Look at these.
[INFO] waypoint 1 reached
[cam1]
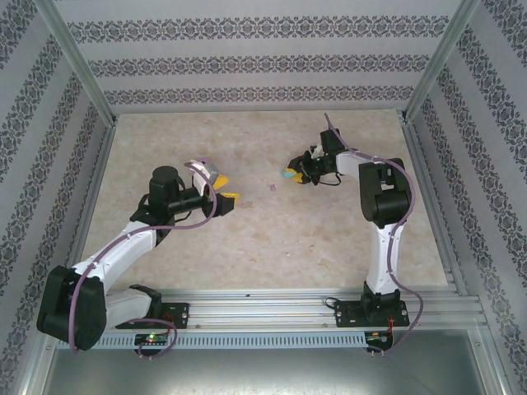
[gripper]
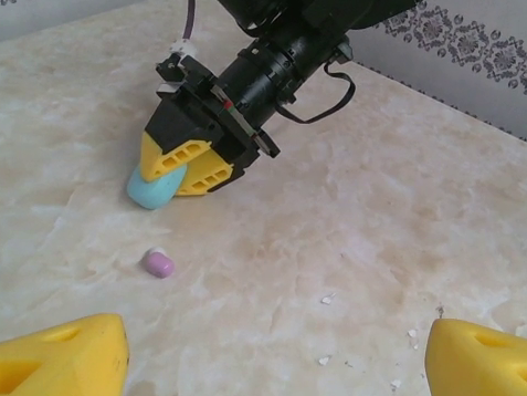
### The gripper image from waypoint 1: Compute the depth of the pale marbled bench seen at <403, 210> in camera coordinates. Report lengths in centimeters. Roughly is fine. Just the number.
45

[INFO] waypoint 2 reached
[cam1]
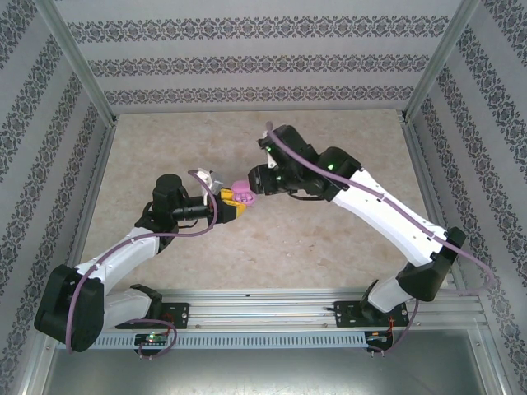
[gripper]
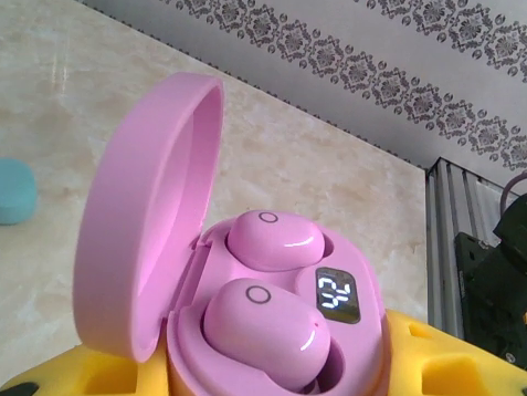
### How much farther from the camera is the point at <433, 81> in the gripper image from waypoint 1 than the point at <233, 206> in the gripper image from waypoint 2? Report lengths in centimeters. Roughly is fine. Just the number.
26

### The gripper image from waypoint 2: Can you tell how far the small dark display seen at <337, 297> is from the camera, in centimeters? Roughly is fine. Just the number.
8

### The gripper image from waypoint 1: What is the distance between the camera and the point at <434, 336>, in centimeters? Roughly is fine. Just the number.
8

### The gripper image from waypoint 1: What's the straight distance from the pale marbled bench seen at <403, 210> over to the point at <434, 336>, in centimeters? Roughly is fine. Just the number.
39

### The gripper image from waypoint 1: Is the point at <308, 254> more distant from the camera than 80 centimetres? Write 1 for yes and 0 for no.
0

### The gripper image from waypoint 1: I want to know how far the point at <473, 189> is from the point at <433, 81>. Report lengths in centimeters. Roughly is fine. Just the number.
28

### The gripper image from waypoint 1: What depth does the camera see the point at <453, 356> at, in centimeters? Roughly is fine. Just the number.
8

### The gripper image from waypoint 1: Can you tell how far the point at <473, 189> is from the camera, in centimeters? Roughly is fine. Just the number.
51

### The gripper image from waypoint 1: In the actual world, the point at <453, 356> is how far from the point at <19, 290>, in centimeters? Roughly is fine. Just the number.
31

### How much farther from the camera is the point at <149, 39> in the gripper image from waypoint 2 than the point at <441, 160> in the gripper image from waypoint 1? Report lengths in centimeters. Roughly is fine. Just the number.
16

